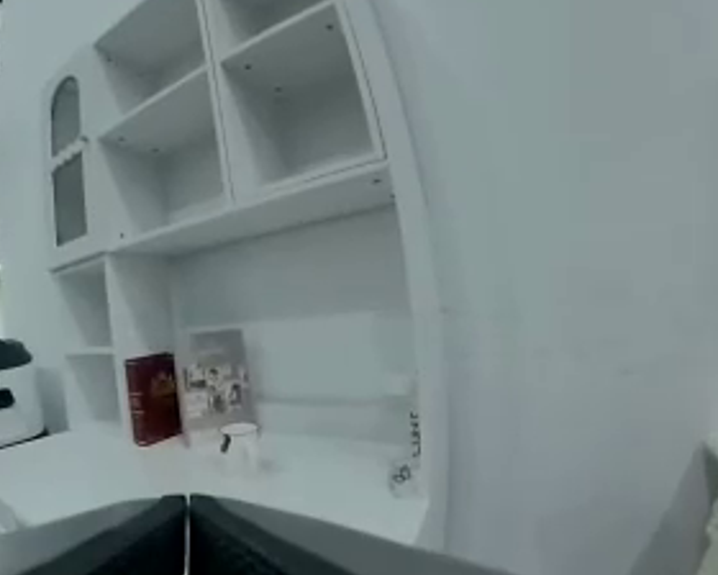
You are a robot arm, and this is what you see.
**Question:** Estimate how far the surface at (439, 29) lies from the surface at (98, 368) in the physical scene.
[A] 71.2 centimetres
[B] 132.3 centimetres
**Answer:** B

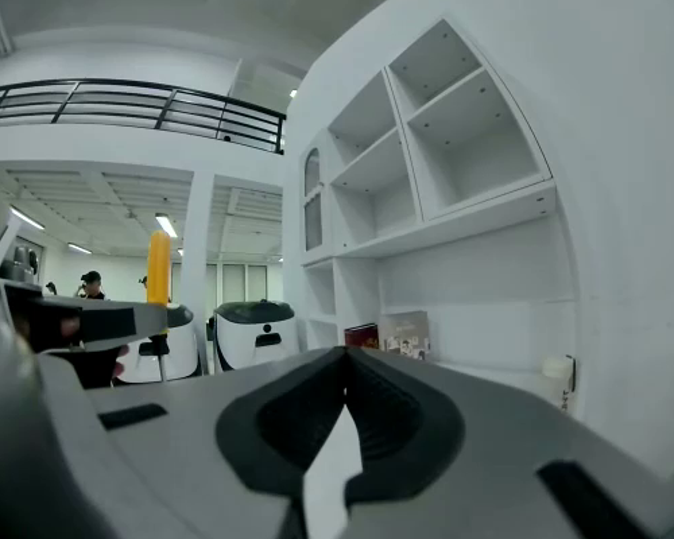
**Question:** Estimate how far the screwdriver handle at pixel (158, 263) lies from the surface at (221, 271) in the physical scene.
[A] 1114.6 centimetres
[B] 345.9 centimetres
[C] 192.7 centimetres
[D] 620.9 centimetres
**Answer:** D

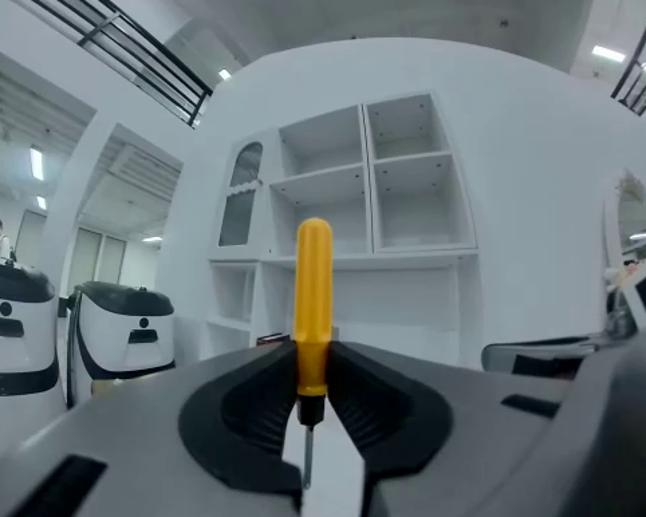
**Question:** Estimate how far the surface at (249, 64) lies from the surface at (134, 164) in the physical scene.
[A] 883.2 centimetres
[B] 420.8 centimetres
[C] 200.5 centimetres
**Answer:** C

